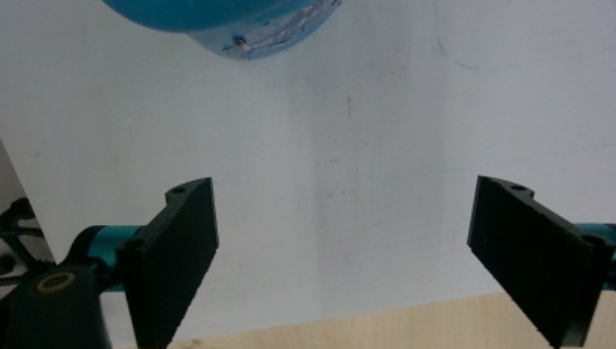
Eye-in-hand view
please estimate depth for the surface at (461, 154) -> 24.6 cm
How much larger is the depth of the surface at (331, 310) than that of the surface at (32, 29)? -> 8.1 cm
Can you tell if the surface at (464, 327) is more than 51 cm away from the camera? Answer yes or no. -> no
